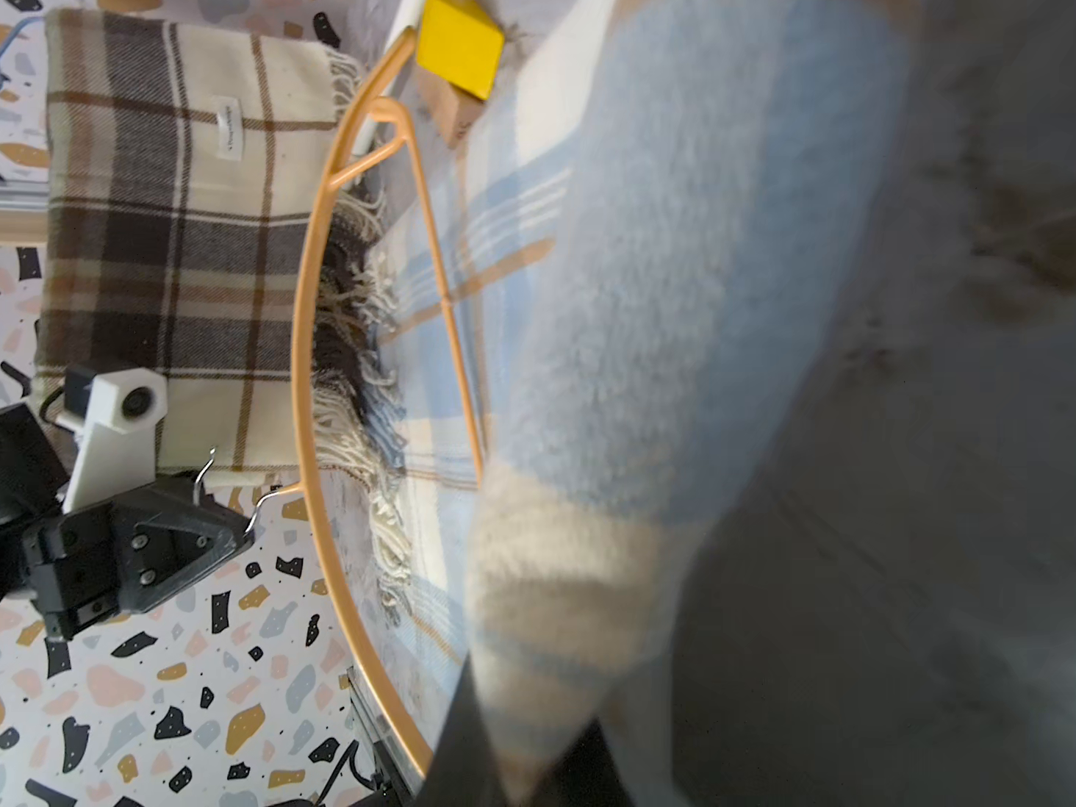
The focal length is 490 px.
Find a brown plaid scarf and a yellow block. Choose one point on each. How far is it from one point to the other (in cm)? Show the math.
Brown plaid scarf: at (177, 223), depth ≈ 43.8 cm
Yellow block: at (461, 40), depth ≈ 23.1 cm
Offset in the image plane ≈ 27.8 cm
Depth offset = 43.8 - 23.1 = 20.7 cm
Total distance = √(offset in the image plane² + depth offset²) = √(27.8² + 20.7²) = 34.7 cm
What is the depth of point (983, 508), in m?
0.09
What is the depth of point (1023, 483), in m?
0.09
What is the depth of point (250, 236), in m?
0.46
